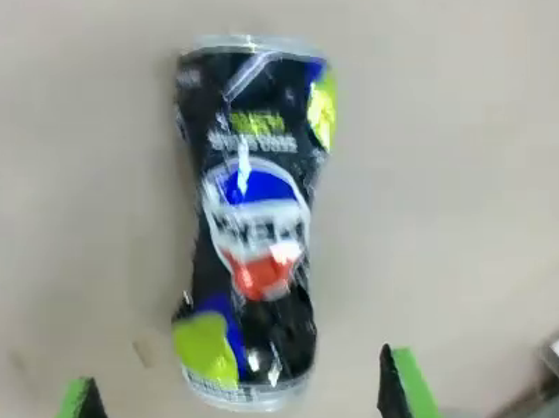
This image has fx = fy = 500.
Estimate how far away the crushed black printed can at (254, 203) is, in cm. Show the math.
Physical span ~ 13.1 cm
Edge pixels: (252, 410), (256, 38)
Apparent span = sqrt((256 - 252)**2 + (410 - 38)**2) = 372 px
Distance = focal length * physical span / apparent span = 500 * 13.1 / 372 = 17.6 cm
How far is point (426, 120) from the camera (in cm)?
22.1
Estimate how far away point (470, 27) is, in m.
0.215
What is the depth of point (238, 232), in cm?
17.4
